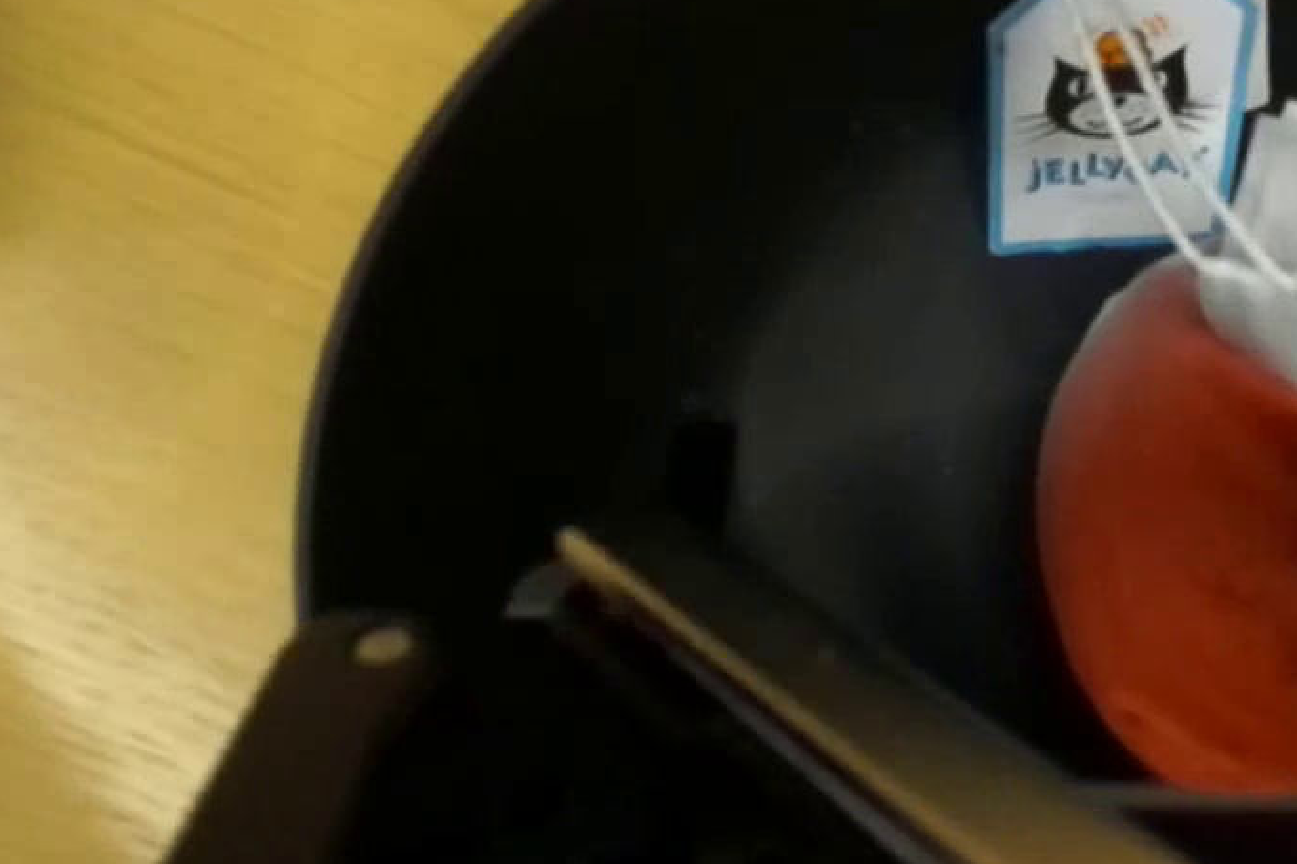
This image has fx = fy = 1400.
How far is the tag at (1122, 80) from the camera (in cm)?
17.4
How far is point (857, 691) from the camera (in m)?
0.094
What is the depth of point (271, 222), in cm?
20.7
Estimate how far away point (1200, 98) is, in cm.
17.3
